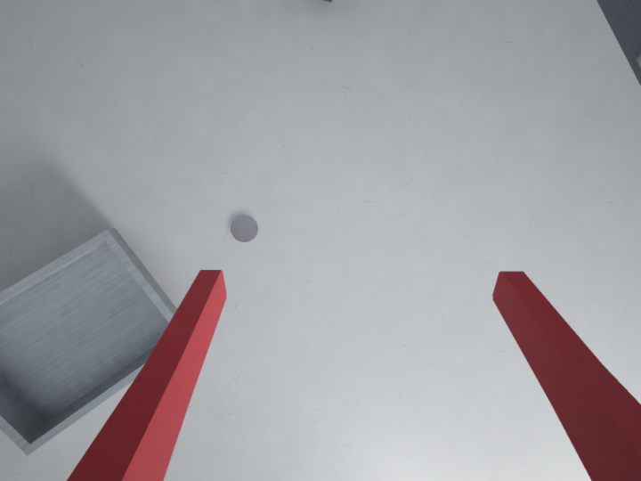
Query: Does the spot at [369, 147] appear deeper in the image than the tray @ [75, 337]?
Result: yes
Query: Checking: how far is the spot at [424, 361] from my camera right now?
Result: roughly 42.7cm
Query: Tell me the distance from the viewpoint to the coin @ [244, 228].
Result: roughly 34.4cm
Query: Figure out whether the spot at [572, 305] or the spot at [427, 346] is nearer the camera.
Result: the spot at [427, 346]
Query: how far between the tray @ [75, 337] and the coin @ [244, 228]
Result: roughly 16.3cm
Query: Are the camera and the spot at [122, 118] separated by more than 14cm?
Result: yes
